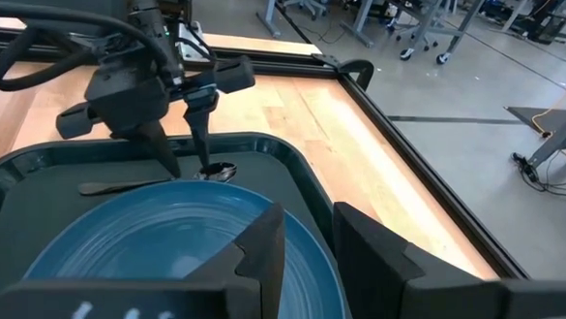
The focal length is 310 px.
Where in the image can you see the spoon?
[111,188]

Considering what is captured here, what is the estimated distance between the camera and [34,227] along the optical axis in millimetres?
280

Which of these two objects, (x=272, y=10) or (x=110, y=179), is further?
(x=272, y=10)

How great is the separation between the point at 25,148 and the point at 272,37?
304.6cm

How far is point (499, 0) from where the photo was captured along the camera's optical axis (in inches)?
204.64

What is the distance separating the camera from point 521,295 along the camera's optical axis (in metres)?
0.035

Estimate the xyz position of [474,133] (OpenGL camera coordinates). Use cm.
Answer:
(151.9, 20.7, -249.3)

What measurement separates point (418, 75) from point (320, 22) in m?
1.319

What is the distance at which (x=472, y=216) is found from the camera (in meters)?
0.417

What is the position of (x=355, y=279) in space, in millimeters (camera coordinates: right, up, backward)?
(19, -31, -82)

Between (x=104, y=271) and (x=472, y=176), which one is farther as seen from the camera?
(x=472, y=176)

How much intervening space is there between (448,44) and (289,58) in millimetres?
4086

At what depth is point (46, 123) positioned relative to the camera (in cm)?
38.4

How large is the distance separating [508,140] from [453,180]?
99.0 centimetres

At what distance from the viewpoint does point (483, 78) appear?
3544 mm

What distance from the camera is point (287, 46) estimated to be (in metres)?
0.763

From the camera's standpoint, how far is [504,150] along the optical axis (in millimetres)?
2382

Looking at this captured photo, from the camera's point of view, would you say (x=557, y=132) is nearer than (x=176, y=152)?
No
